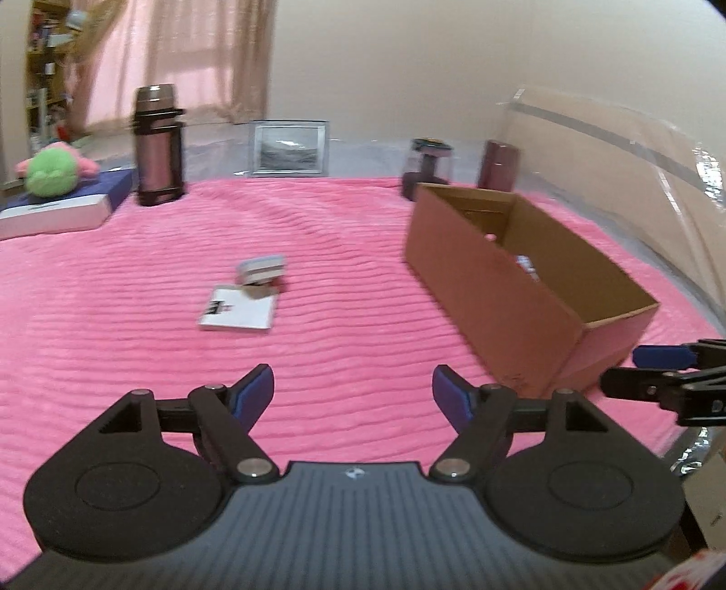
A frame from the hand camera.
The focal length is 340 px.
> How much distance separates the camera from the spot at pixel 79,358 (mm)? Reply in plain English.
Close to 300 mm.
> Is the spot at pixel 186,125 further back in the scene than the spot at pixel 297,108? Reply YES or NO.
YES
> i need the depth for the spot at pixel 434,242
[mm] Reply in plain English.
That's 453 mm.
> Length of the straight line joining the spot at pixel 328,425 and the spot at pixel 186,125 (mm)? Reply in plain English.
~2186 mm
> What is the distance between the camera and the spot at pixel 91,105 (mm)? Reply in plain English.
About 1466 mm.
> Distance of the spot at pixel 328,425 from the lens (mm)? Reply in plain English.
The camera is 294 mm from the spot at pixel 328,425.
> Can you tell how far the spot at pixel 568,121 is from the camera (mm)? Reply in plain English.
Around 1179 mm.
